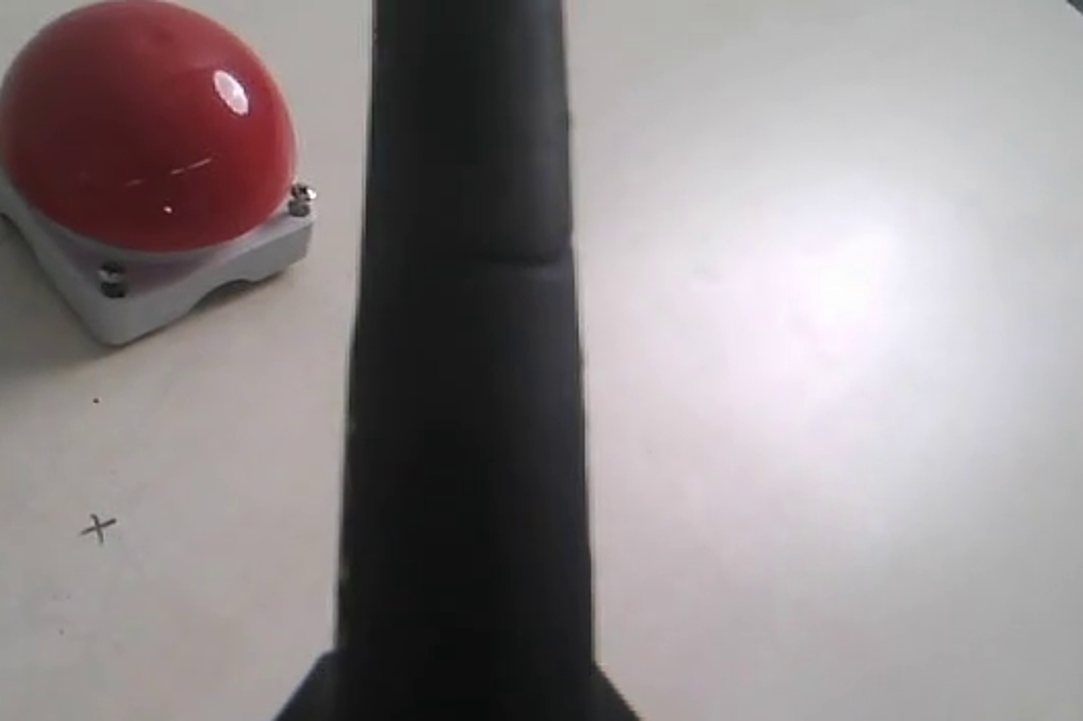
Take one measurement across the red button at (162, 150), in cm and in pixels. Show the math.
True size ~ 9.3 cm
Opposite edges: (33, 254), (265, 68)
Size in pixels = sqrt((265 - 33)**2 + (254 - 68)**2) = 297 px
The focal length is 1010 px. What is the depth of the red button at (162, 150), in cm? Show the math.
Distance = focal length * true size / size in pixels = 1010 * 9.3 / 297 = 31.6 cm
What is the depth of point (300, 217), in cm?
34.6
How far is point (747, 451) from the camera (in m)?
0.394
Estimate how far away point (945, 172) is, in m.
0.531
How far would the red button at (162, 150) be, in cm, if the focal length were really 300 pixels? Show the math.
Distance = focal length * true size / size in pixels = 300 * 9.3 / 297 = 9.4 cm
